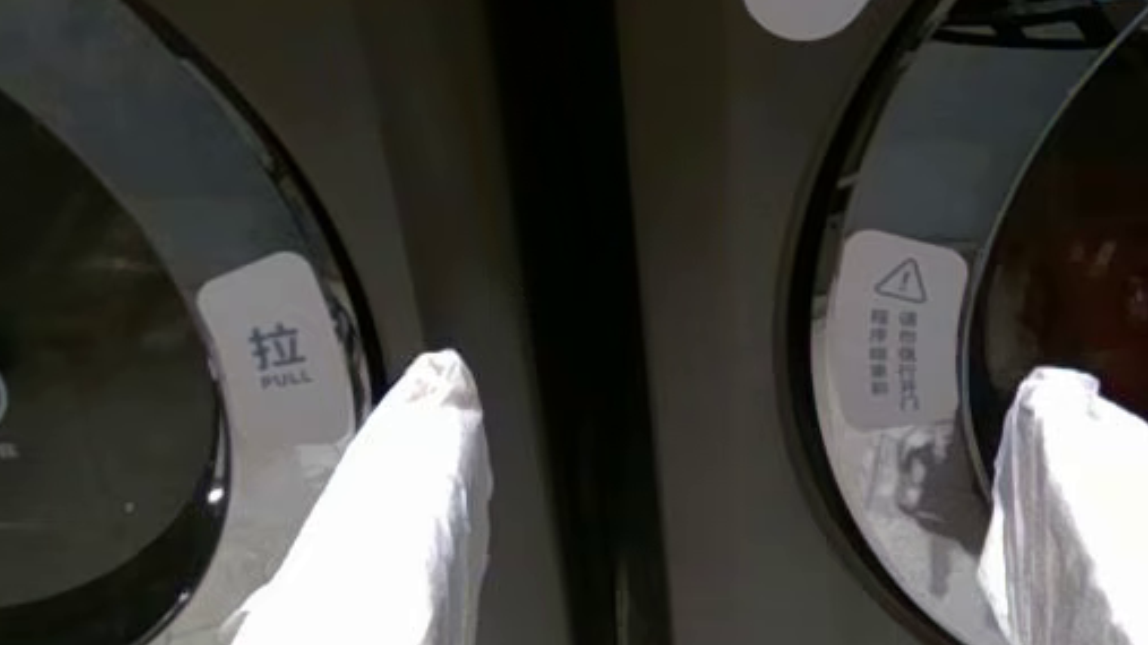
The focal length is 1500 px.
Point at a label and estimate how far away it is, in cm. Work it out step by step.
Position in the image: (906, 277)
Opposite edges: (828, 328), (959, 336)
Apparent size = sqrt((959 - 828)^2 + (336 - 328)^2) = 131 px
Actual size ≈ 5.6 cm
Depth = focal length * actual size / apparent size = 1500 * 5.6 / 131 = 64.1 cm
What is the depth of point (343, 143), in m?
0.602
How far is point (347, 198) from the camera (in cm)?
62.0
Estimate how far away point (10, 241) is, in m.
0.637
